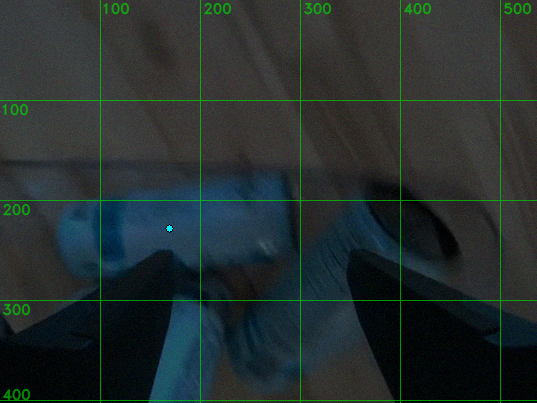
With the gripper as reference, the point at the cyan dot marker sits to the left.
